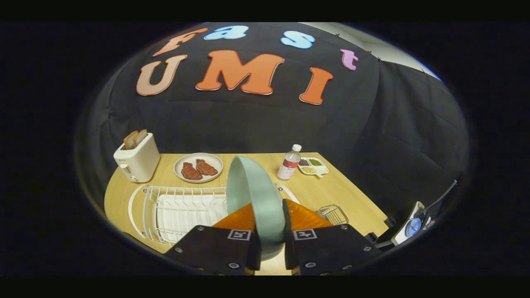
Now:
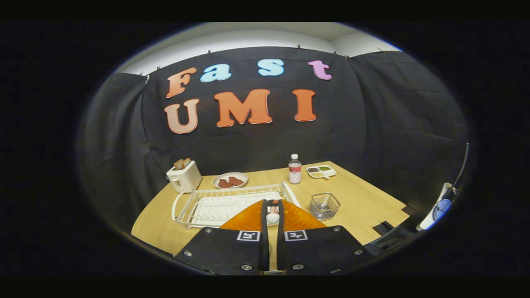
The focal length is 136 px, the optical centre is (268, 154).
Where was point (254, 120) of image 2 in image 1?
[249, 87]
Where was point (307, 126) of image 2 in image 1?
[307, 109]
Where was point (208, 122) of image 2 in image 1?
[185, 83]
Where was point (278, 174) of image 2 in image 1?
[261, 161]
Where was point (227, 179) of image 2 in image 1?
[193, 162]
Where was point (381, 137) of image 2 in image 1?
[377, 143]
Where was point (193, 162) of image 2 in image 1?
[150, 135]
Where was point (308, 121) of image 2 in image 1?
[312, 103]
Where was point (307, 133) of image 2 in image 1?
[306, 117]
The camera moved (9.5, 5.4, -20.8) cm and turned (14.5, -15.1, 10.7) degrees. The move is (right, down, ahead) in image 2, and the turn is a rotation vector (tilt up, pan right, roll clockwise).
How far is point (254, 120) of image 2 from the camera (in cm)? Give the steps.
In image 1: (249, 87)
Lens distortion: too large to triangulate
Depth by eye ≈ 80.1 cm
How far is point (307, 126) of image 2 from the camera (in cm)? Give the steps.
In image 1: (307, 109)
Lens distortion: too large to triangulate
Depth by eye ≈ 84.8 cm
